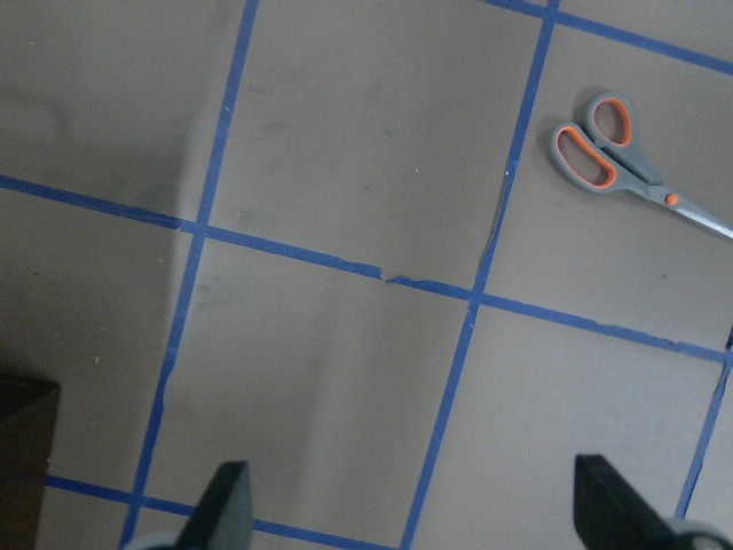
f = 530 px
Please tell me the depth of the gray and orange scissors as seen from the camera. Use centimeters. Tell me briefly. Depth: 44.3 cm.
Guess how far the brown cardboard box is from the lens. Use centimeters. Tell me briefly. It's roughly 39.6 cm from the lens.
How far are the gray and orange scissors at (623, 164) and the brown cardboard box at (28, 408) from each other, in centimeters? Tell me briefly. Roughly 50.8 cm.
